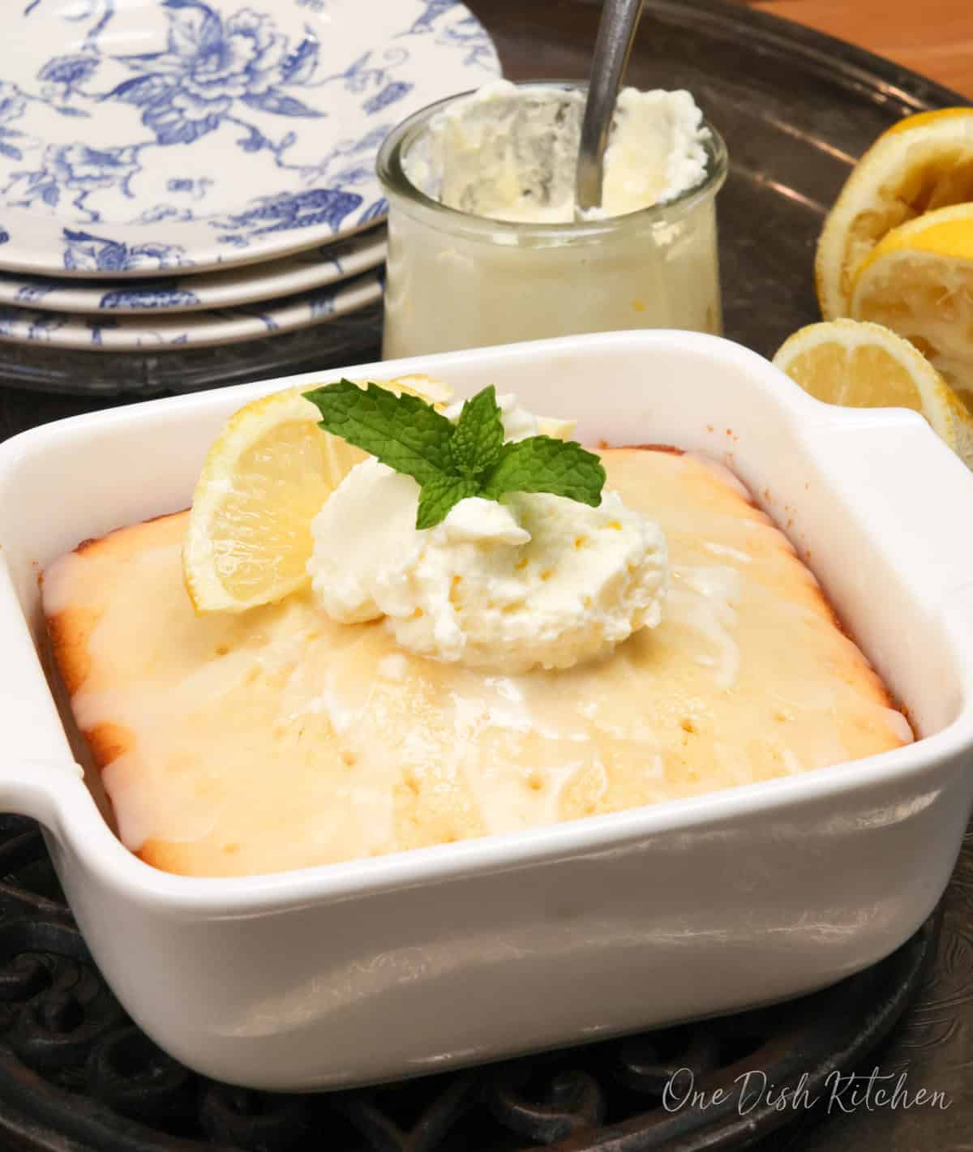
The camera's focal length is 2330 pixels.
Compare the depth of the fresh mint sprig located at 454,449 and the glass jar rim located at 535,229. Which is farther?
glass jar rim

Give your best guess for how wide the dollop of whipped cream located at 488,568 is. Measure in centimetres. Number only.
5.4

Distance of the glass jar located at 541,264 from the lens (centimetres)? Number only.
45.4

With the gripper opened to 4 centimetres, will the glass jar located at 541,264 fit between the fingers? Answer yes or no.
No.

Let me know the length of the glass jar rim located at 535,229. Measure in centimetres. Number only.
6.7

